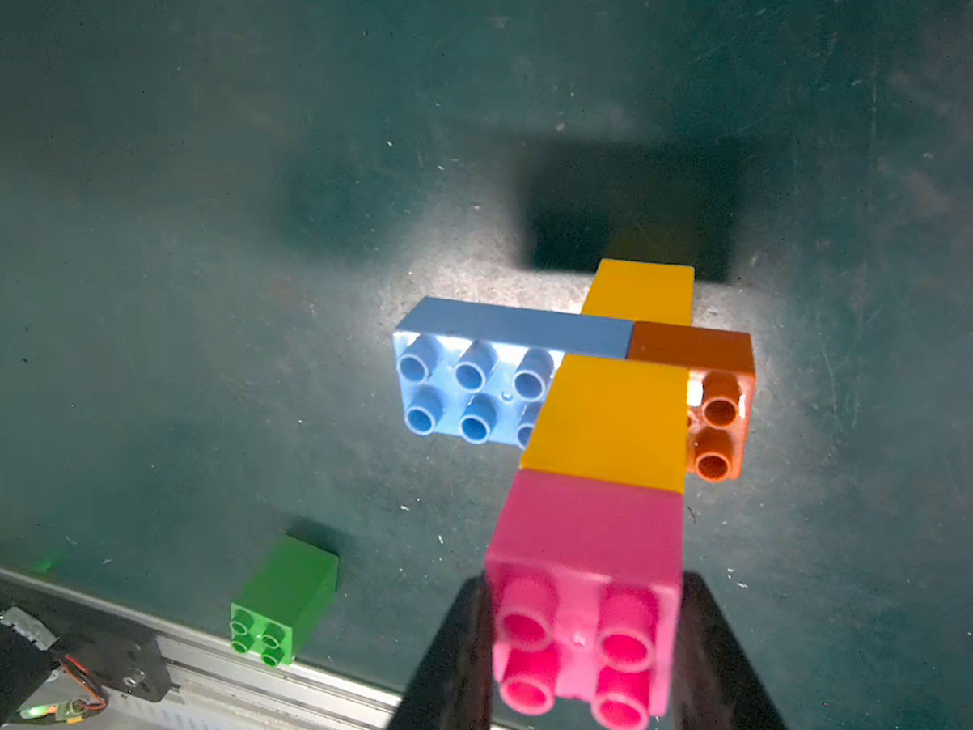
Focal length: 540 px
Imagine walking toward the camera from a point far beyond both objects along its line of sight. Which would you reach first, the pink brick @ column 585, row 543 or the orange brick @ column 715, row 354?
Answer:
the orange brick
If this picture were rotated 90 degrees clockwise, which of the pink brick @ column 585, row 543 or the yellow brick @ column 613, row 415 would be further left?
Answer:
the pink brick
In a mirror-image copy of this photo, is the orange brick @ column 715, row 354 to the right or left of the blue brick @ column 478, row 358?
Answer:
left
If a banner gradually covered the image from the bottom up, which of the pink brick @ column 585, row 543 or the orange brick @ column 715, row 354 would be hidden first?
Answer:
the pink brick
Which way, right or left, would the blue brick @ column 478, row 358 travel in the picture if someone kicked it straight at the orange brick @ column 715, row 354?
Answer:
right
